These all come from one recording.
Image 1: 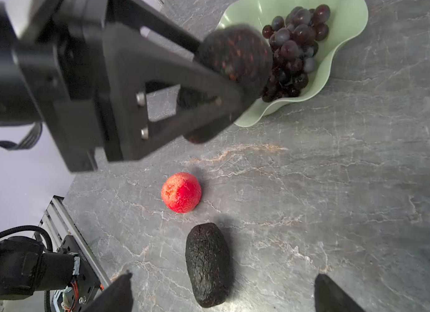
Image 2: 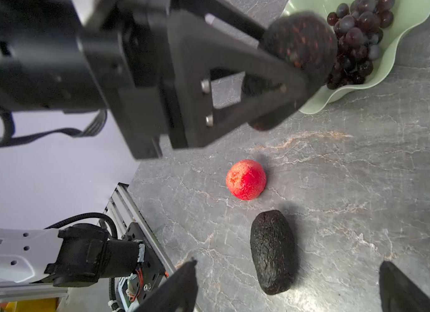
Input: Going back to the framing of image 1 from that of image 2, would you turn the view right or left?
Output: right
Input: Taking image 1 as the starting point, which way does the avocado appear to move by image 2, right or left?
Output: right
